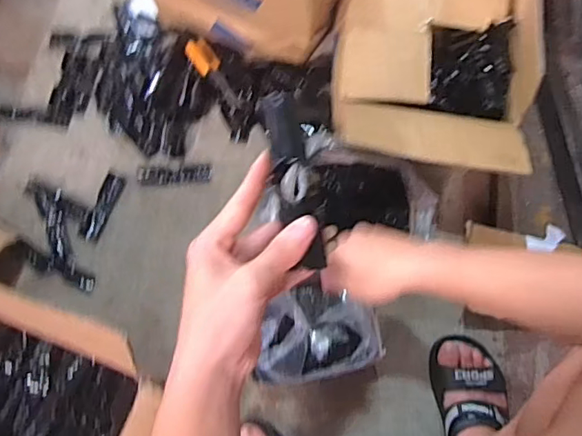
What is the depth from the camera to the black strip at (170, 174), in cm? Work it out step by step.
Edges: (136, 176), (212, 173)
True span across the view ≈ 13.4 cm
Span in the image = sqrt((212 - 136)^2 + (176 - 173)^2) = 76 px
Focal length ≈ 530 px
Depth = focal length * true span / span in the image = 530 * 13.4 / 76 = 93.4 cm
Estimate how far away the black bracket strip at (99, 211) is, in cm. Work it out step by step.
Edges: (121, 176), (84, 240)
True span across the view ≈ 12.8 cm
Span in the image = sqrt((121 - 84)^2 + (240 - 176)^2) = 74 px
Depth = focal length * true span / span in the image = 530 * 12.8 / 74 = 91.7 cm
